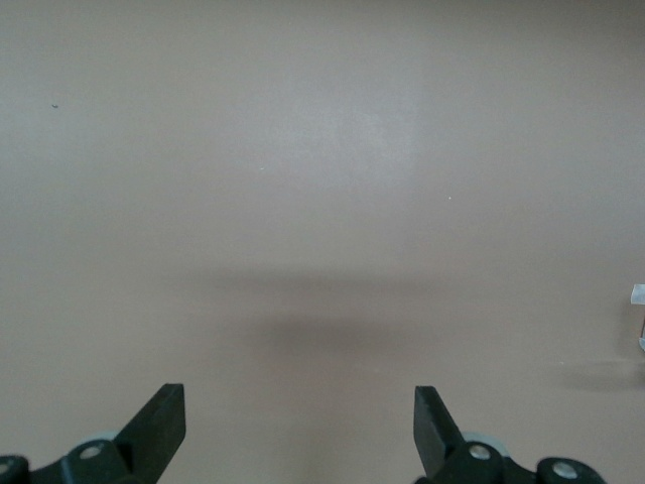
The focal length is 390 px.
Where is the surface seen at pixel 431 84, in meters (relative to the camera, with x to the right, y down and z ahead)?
(0.148, -0.226, 0.541)

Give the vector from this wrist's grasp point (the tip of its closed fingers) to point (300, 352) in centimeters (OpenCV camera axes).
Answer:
(-2.8, 10.2, 44.1)

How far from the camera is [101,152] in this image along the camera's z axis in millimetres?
570

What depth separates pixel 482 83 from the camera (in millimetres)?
539

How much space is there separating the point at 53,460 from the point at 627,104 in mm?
1035

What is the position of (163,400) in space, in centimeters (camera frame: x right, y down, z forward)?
(-5.7, 5.4, 13.7)

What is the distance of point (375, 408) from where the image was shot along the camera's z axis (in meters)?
0.614

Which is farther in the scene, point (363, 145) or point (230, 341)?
point (230, 341)

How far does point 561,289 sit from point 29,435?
0.877 meters

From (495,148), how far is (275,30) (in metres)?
0.349

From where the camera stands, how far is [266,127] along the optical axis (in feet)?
1.829

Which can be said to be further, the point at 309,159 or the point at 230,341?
the point at 230,341

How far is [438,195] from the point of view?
564 mm

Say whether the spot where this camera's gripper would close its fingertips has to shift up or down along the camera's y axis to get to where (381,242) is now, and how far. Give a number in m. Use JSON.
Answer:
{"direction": "up", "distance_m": 0.068}

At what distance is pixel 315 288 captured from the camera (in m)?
0.590

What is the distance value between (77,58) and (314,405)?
62.3 cm

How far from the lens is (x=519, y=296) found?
581 mm

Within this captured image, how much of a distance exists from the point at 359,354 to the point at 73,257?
465 mm

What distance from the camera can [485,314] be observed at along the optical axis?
58.7 centimetres

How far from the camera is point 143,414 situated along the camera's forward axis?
0.412 ft

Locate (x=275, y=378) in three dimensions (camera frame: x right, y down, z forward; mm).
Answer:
(-79, 208, 613)

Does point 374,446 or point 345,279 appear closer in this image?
point 345,279

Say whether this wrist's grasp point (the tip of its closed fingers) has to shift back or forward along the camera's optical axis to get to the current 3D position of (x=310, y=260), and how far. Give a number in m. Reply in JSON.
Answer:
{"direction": "forward", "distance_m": 0.419}

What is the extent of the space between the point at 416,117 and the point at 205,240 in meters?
0.355

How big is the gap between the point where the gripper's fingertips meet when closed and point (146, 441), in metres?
0.064
